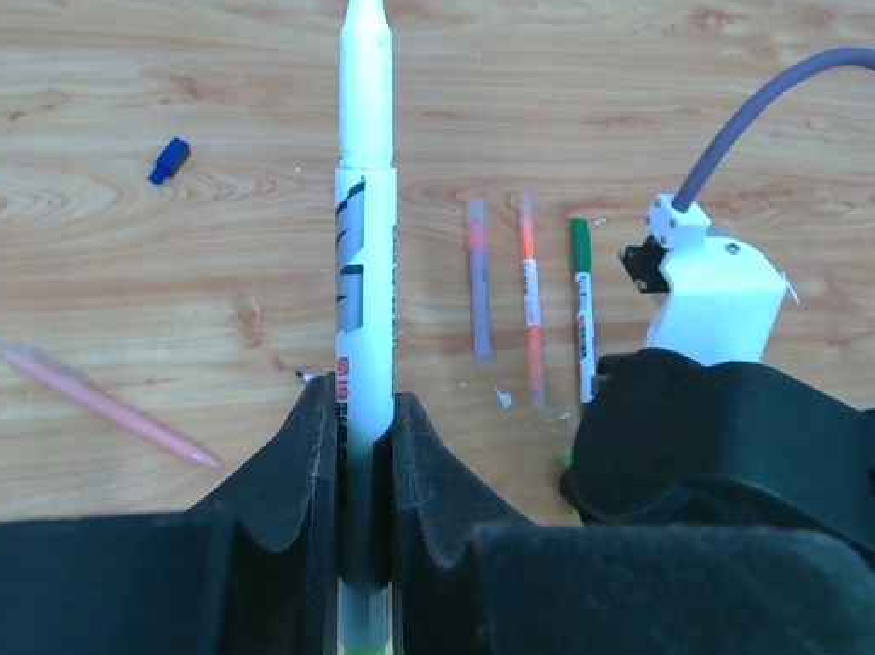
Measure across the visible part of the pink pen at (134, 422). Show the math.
Actual size ≈ 14.2 cm
Endpoints: (5, 347), (215, 469)
Size in the image = √((215 - 5)² + (469 - 347)²) = 243 px
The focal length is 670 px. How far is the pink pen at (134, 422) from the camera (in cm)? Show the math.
Distance = focal length × actual size / size in the image = 670 × 14.2 / 243 = 39.2 cm
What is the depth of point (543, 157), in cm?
50.0
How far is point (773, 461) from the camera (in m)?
0.171
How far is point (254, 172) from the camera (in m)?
0.452
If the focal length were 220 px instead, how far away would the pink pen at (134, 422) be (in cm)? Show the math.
Distance = focal length × actual size / size in the image = 220 × 14.2 / 243 = 12.9 cm
